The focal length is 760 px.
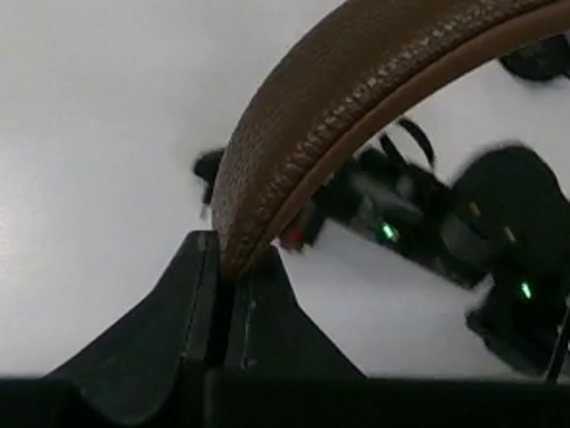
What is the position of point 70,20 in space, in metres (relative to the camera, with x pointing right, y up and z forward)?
(-0.154, 0.139, 0.528)

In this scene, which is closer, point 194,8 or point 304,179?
point 304,179

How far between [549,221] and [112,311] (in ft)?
0.955

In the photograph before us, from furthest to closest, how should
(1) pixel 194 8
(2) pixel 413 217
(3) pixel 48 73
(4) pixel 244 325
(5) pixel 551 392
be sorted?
(1) pixel 194 8, (3) pixel 48 73, (2) pixel 413 217, (4) pixel 244 325, (5) pixel 551 392

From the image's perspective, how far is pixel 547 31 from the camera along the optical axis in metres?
0.113

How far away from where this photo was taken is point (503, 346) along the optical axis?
0.467 m

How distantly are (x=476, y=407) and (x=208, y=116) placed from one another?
0.533 m

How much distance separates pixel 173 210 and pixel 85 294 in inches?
3.34

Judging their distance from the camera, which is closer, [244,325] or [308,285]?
[244,325]

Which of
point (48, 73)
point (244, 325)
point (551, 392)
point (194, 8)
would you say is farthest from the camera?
point (194, 8)

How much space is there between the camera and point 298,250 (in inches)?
22.51

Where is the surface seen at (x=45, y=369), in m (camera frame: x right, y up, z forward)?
(-0.160, -0.103, 0.502)

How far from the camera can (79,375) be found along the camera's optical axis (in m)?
0.083

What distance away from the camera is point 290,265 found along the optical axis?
0.568 meters

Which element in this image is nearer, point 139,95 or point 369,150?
point 369,150

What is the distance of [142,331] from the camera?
0.097 meters

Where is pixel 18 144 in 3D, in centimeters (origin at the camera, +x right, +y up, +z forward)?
(-18.2, 4.7, 50.8)

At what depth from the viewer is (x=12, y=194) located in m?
0.504

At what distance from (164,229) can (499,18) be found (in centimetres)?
44.6

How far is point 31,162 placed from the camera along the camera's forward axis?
51.0 centimetres

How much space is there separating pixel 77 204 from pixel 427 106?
293mm

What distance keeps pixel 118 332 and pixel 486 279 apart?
43.2 centimetres

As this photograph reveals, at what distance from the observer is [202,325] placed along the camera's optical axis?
10.2 cm
